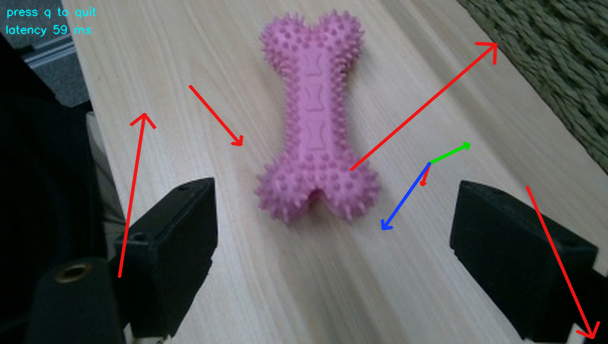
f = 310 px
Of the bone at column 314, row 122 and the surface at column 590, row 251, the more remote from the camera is the bone at column 314, row 122.
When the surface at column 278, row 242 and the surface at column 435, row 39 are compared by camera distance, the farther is the surface at column 435, row 39.
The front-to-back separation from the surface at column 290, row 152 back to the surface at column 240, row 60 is 5.3 cm.
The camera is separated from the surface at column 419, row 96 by 18.3 cm.
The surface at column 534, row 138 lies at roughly 16.9 cm from the camera.
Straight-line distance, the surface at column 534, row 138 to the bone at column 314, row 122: 12.2 cm.
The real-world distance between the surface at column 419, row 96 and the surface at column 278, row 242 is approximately 11.7 cm.
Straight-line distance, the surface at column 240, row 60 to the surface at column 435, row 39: 12.4 cm.
